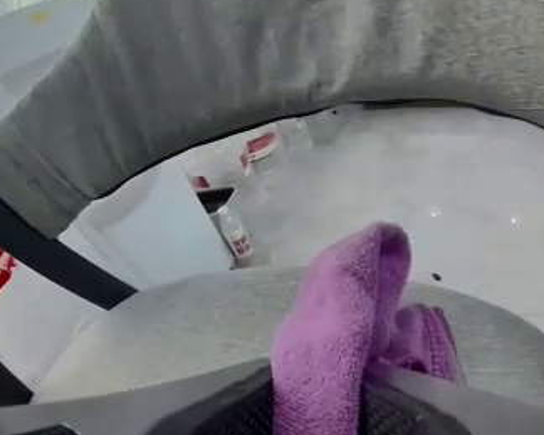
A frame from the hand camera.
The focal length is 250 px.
I want to know how far the spot at (412, 390) is from the camera. (in centimetres) Round it.
6 centimetres
I want to know how far the spot at (202, 328) is from the camera. (in centimetres) Round it.
18 centimetres
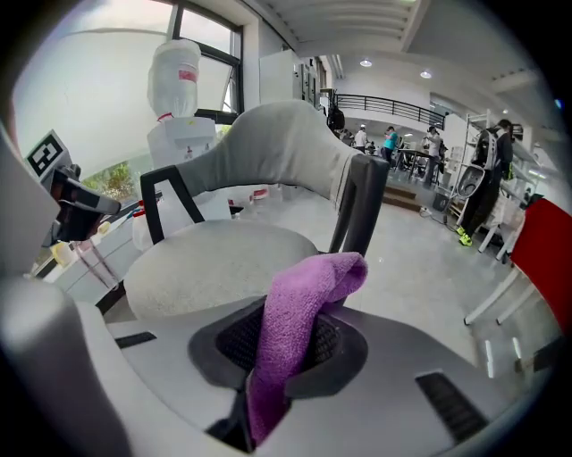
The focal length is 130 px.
I want to know how far the purple cloth @ (300, 325) is from the camera. (in centimetres) Round it.
7 centimetres
I want to know how far the spot at (282, 139) is from the camera. (in centimetres) Round it.
36 centimetres
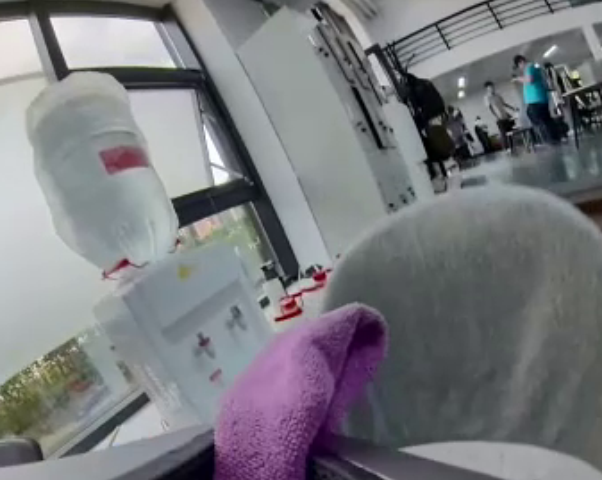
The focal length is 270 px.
I want to know how far the cloth @ (279, 457) is from the camera. (in centimetres) Round it.
7 centimetres
I want to know how far the spot at (492, 263) is from the camera. (in centimetres) Round it.
23 centimetres
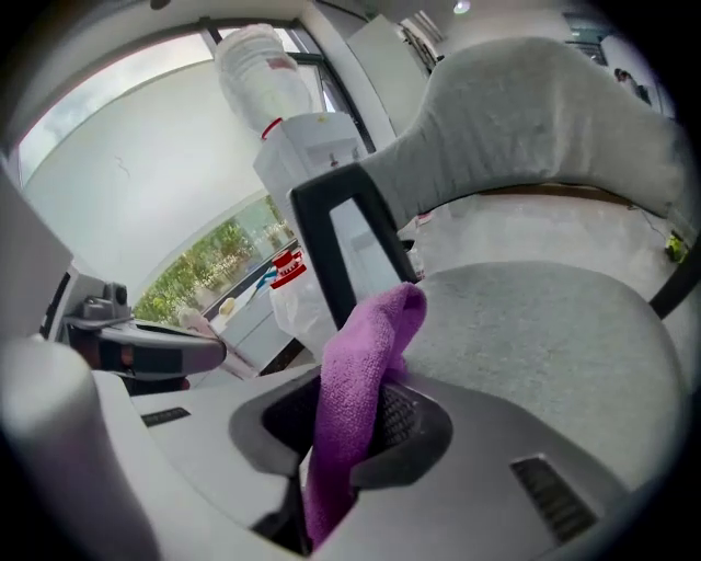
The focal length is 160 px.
I want to know how far the purple cloth @ (362, 363) is from the camera. (in centimetres) Round it.
8 centimetres
I want to know how far the spot at (280, 368) is from the camera. (in centimetres) Round it.
81 centimetres
